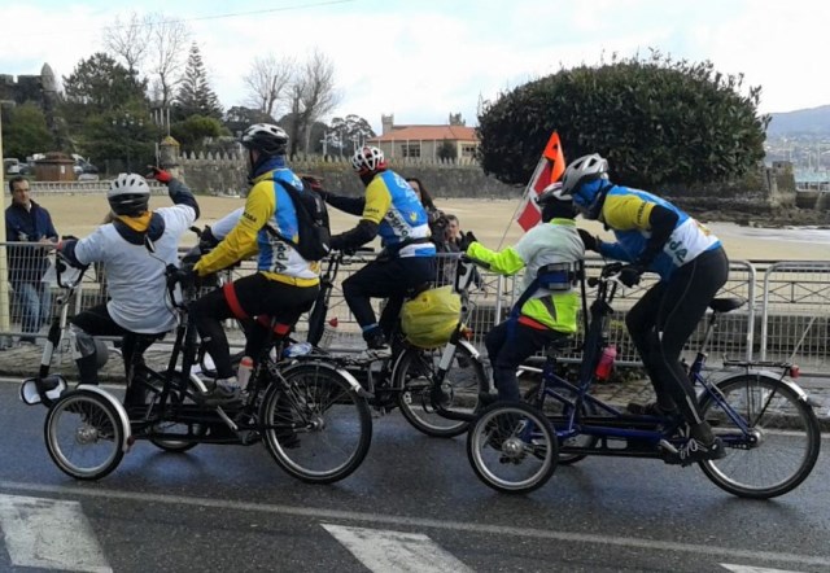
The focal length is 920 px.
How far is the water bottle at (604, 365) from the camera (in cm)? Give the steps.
Edge pixels: (612, 344), (601, 381)
Physical span ≈ 22.6 cm
Span in pixels = √((612 - 601)² + (381 - 344)²) = 39 px
Distance = focal length · physical span / span in pixels = 920 · 22.6 / 39 = 533.1 cm
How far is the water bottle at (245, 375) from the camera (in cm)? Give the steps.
Edge pixels: (248, 356), (240, 389)
Physical span ≈ 20.9 cm
Span in pixels = √((248 - 240)² + (389 - 356)²) = 34 px
Distance = focal length · physical span / span in pixels = 920 · 20.9 / 34 = 565.5 cm
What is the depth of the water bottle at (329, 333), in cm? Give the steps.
Edge pixels: (335, 316), (324, 349)
Physical span ≈ 28.4 cm
Span in pixels = √((335 - 324)² + (349 - 316)²) = 35 px
Distance = focal length · physical span / span in pixels = 920 · 28.4 / 35 = 746.5 cm
